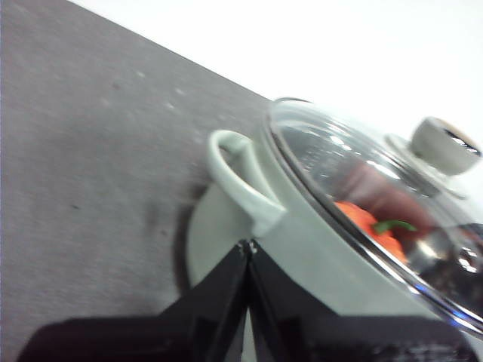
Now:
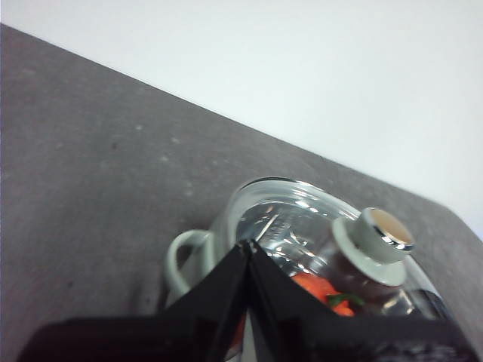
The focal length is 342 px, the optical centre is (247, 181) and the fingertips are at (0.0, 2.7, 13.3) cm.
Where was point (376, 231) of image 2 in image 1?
[446, 132]
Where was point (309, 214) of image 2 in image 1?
[340, 151]
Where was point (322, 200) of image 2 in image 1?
[355, 138]
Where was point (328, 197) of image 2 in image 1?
[361, 132]
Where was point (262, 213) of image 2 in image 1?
[293, 141]
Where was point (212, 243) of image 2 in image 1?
[253, 149]
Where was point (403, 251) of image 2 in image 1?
[474, 155]
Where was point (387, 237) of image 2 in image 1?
[459, 139]
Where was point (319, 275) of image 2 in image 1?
[358, 205]
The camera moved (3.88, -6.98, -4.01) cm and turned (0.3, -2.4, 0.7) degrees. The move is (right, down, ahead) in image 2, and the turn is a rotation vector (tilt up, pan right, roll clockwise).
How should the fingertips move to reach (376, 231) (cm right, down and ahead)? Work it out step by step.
Match in image 1: (446, 132)
Lens distortion: small
With the camera's turn undone = (446, 132) rotated by (-0.3, 2.4, -0.7) degrees = (465, 130)
Parallax in y = 130 - 231 = -101 px
Pixels from centre = 130 - 181 = -51 px
Depth = (focal length * move down - pixels from centre * move ahead) / parallax = (342 * (-6.98) - (-51) * (-4.01)) / (-101) = (-2387.16 - 204.51) / (-101) = -2591.67 / (-101) = 25.7 cm
Right of the camera = (x - centre x) * depth / focal length = (376 - 247) * 25.7 / 342 = 9.7 cm
Down from the camera = (y - centre y) * depth / focal length = (231 - 181) * 25.7 / 342 = 3.8 cm
Offset = (right, down, depth) - fingertips = (9.7, 3.8, 25.7) - (0.0, 2.7, 13.3) = (9.7, 1.1, 12.4) cm
If I closed now, would that point be between the fingertips? no
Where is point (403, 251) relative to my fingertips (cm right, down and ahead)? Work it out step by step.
Match in image 1: (474, 155)
Lens distortion: small
With the camera's turn undone = (474, 155) rotated by (-0.3, 2.4, -0.7) degrees = (495, 153)
Parallax in y = 153 - 251 = -98 px
Pixels from centre = 153 - 181 = -28 px
Depth = (focal length * move down - pixels from centre * move ahead) / parallax = (342 * (-6.98) - (-28) * (-4.01)) / (-98) = (-2387.16 - 112.28) / (-98) = -2499.44 / (-98) = 25.5 cm
Right of the camera = (x - centre x) * depth / focal length = (403 - 247) * 25.5 / 342 = 11.6 cm
Down from the camera = (y - centre y) * depth / focal length = (251 - 181) * 25.5 / 342 = 5.2 cm
Offset = (right, down, depth) - fingertips = (11.6, 5.2, 25.5) - (0.0, 2.7, 13.3) = (11.6, 2.5, 12.2) cm
If I closed now, would that point be between the fingertips? no
